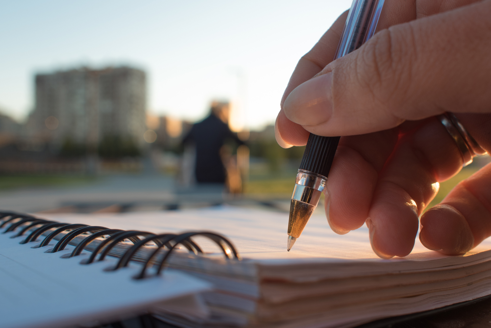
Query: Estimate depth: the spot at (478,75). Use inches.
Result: That's 3.4in.
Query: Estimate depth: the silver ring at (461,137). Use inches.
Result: That's 5.4in.
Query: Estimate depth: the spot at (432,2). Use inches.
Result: That's 5.3in.
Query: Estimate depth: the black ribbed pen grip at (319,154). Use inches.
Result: That's 4.7in.
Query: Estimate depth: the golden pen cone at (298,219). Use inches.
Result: That's 4.3in.
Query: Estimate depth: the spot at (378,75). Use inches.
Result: That's 3.8in.
